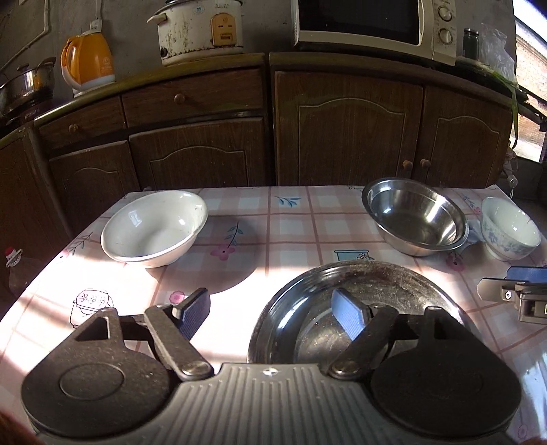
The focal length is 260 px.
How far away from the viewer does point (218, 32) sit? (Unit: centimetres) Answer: ~54.4 centimetres.
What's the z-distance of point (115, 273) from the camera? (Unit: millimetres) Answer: ~305 millimetres.
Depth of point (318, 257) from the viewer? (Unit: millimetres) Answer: ~325 millimetres.
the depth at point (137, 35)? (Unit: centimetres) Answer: ~74.6 centimetres.
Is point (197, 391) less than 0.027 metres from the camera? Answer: No.
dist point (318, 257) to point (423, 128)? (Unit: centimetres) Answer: ~50.4 centimetres.
